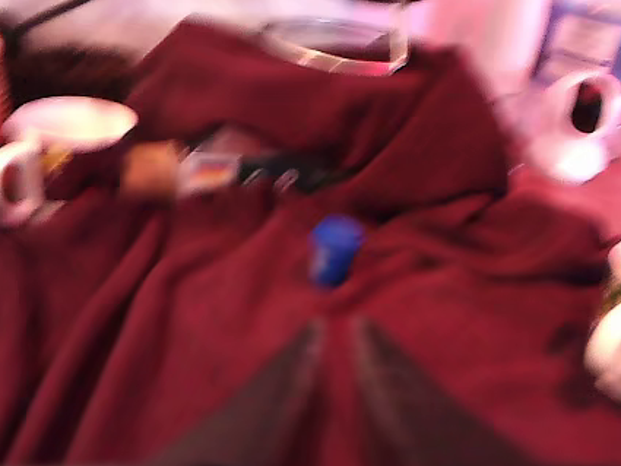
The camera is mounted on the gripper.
Q: need distance the beige capsule at 149,170 to the maroon mug at 35,151
A: ~91 mm
Q: How far away from the viewer does the maroon mug at 35,151 sit?
A: ~443 mm
Q: So how far away from us is the beige capsule at 149,170 in this picture?
A: ~511 mm
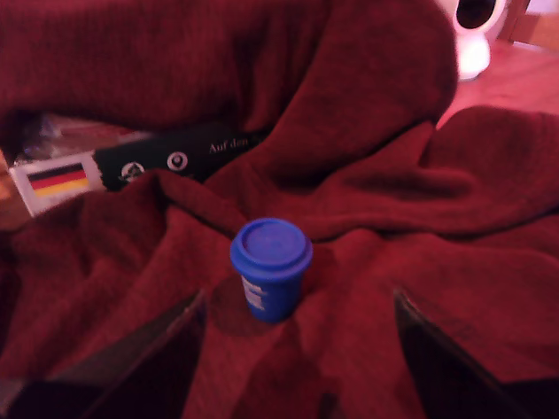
Q: need distance the flag-printed box at 59,181 to point 207,114
A: ~88 mm
Q: How far away from the viewer does the flag-printed box at 59,181 sit?
A: ~219 mm
Q: So how far away from us is point 19,355 in this picture?
A: ~164 mm
